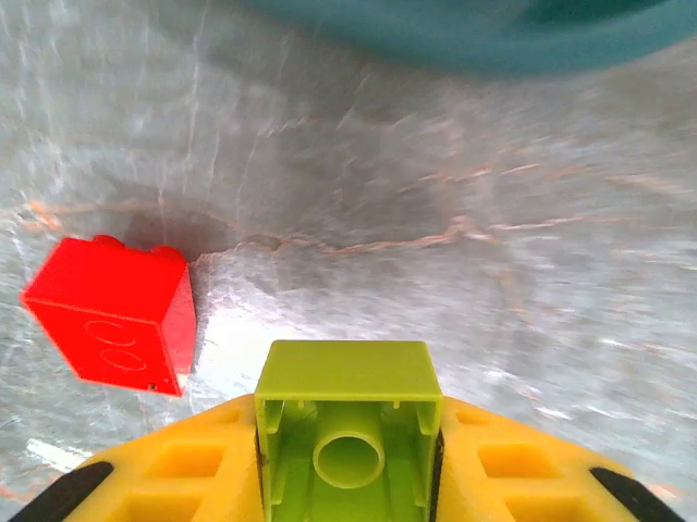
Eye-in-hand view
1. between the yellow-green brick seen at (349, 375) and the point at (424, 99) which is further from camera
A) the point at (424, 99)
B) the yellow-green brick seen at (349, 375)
A
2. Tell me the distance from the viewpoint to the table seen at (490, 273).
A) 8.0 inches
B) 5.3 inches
B
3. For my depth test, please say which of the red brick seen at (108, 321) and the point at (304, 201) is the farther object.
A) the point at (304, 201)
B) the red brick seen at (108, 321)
A
